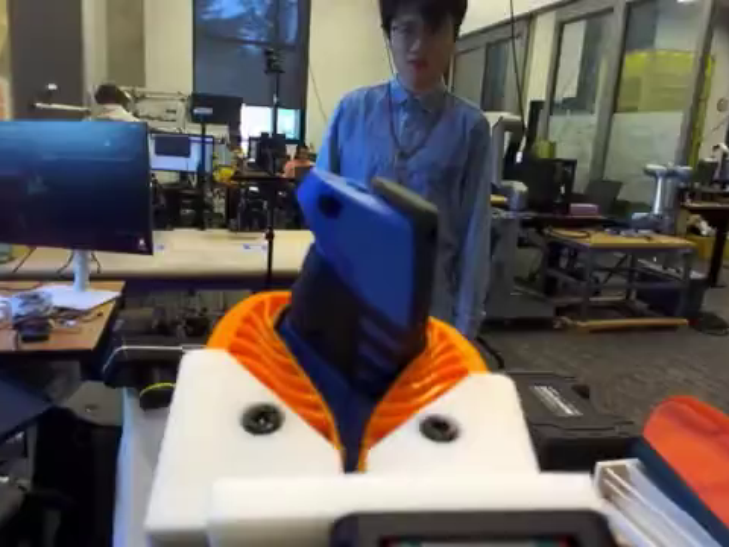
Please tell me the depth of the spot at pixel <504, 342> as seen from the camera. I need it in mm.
3782 mm
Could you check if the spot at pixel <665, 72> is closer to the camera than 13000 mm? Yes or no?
Yes
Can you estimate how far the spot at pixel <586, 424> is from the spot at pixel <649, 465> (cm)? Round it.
11 cm
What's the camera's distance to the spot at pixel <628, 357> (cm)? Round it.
368 cm
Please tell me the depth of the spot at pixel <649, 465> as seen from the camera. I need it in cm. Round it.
69 cm
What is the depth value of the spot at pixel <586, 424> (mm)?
788 mm
